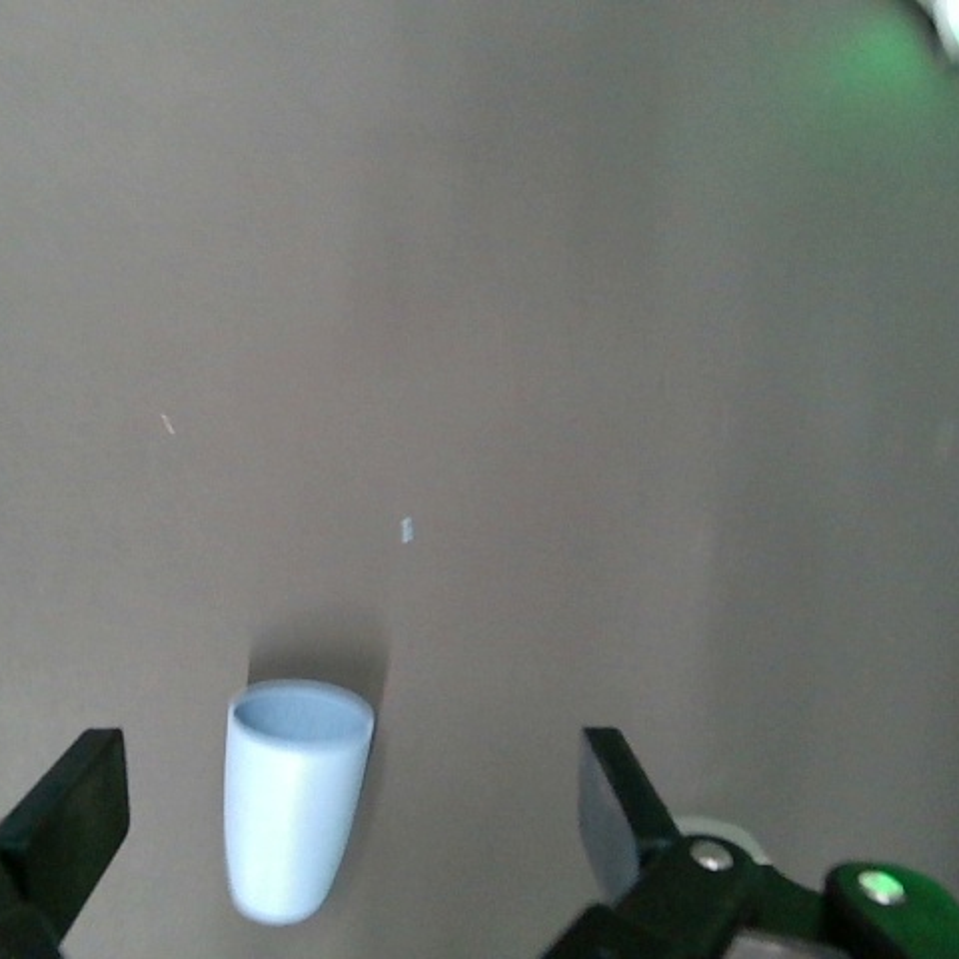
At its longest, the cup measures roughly 132 millimeters.
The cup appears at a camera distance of 391 millimeters.
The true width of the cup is 71 millimeters.
